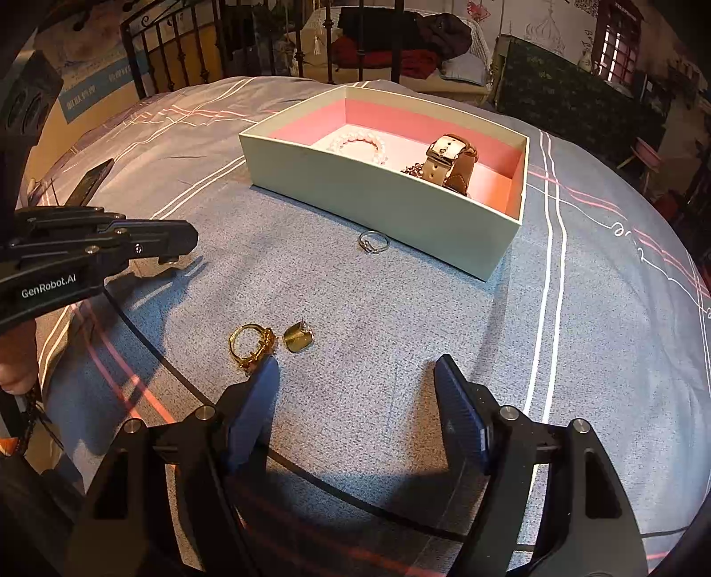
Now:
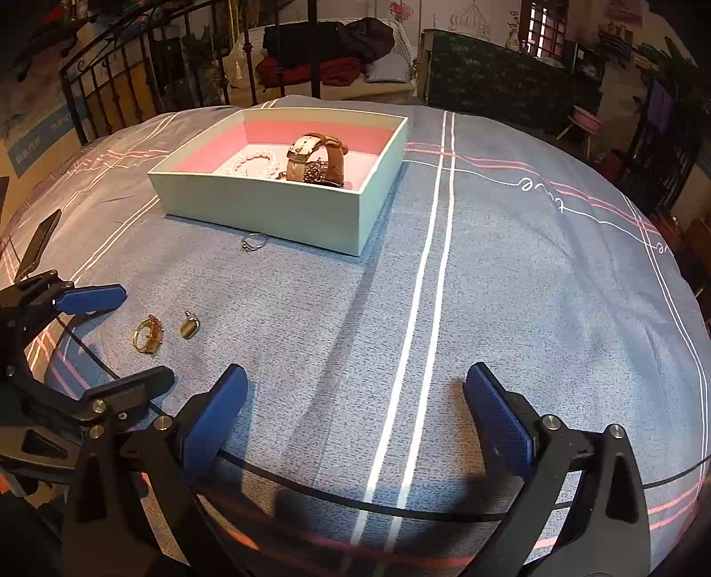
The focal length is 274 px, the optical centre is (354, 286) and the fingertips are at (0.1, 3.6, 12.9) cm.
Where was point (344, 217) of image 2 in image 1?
[488, 240]
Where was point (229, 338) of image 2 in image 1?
[352, 359]
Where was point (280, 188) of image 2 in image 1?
[419, 189]
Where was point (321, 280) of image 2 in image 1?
[454, 304]
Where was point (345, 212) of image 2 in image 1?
[493, 235]
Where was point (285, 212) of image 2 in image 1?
[422, 218]
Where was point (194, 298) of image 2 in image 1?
[302, 300]
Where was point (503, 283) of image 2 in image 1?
[602, 333]
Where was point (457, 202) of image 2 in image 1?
[568, 238]
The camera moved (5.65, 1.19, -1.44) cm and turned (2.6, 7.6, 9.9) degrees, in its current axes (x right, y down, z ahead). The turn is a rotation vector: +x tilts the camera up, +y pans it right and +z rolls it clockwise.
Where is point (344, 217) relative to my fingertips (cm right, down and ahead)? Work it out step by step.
Same point in image 1: (488, 240)
Lens distortion: too large to triangulate
Estimated depth: about 15.3 cm
Right of the camera = (x - centre x) * depth / focal length = (344 - 354) * 15.3 / 274 = -0.6 cm
Down from the camera = (y - centre y) * depth / focal length = (217 - 286) * 15.3 / 274 = -3.9 cm
From the fingertips = (right, down, depth) - fingertips = (-0.6, -3.9, 15.3) - (0.1, 3.6, 12.9) = (-0.7, -7.5, 2.4) cm
Is that point where the fingertips would close? no
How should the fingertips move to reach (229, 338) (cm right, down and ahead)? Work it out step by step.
Same point in image 1: (352, 359)
Lens distortion: too large to triangulate
Estimated depth: about 13.4 cm
Right of the camera: about -6.7 cm
Down from the camera: about 2.8 cm
From the fingertips = (right, down, depth) - fingertips = (-6.7, 2.8, 13.4) - (0.1, 3.6, 12.9) = (-6.8, -0.8, 0.5) cm
Is that point where the fingertips would close? no
